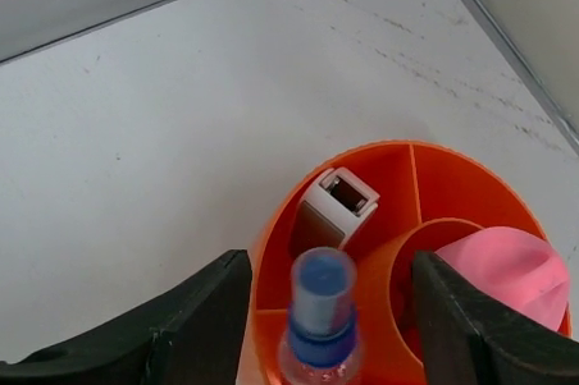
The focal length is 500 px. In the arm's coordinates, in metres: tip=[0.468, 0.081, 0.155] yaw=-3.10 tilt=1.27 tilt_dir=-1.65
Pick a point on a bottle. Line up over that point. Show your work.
Bottle: at (319, 348)
Going straight down, the gripper lands at: (281, 294)
Gap right in the picture ≈ 0.002 m
Gap up in the picture ≈ -0.024 m
Picture right, in the arm's axes = (cos(yaw), sin(yaw)) = (cos(-3.10), sin(-3.10)) = (-0.999, -0.042)
Picture up, in the arm's axes = (-sin(yaw), cos(yaw)) = (0.042, -0.999)
Move = gap right * picture right + gap up * picture up = 0.002 * (-0.999, -0.042) + (-0.024) * (0.042, -0.999) = (-0.003, 0.024) m
Goal = tip + move = (0.468, 0.081) + (-0.003, 0.024) = (0.465, 0.105) m
Distance to move = sqrt((-0.003)^2 + 0.024^2) = 0.024 m
Lined up to begin with (within 0.02 m)? 0.024 >= 0.02, so no
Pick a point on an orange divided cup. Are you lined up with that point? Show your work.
Orange divided cup: at (440, 195)
Going straight down, the gripper lands at: (281, 294)
Gap right in the picture ≈ 0.086 m
Gap up in the picture ≈ 0.060 m
Picture right, in the arm's axes = (cos(yaw), sin(yaw)) = (cos(-3.10), sin(-3.10)) = (-0.999, -0.042)
Picture up, in the arm's axes = (-sin(yaw), cos(yaw)) = (0.042, -0.999)
Move = gap right * picture right + gap up * picture up = 0.086 * (-0.999, -0.042) + 0.060 * (0.042, -0.999) = (-0.083, -0.064) m
Goal = tip + move = (0.468, 0.081) + (-0.083, -0.064) = (0.385, 0.017) m
Distance to move = sqrt((-0.083)^2 + (-0.064)^2) = 0.105 m
Lined up (within 0.02 m)? 0.105 >= 0.02, so no
